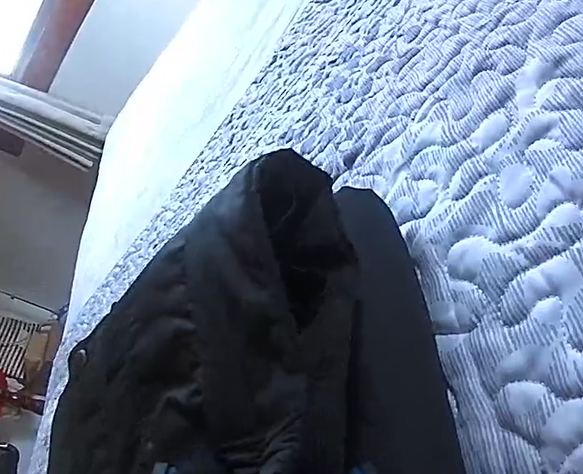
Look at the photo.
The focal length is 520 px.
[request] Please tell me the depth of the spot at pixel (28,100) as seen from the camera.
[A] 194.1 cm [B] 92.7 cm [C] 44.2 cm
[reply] A
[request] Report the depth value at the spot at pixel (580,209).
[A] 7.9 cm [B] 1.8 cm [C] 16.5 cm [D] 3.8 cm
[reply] C
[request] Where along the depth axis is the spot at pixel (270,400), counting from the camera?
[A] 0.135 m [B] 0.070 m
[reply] A
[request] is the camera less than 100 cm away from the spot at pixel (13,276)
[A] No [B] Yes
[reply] A
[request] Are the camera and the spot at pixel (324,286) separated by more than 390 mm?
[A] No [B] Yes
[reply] A
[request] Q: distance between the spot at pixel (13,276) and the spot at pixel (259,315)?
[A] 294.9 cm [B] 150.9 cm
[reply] A
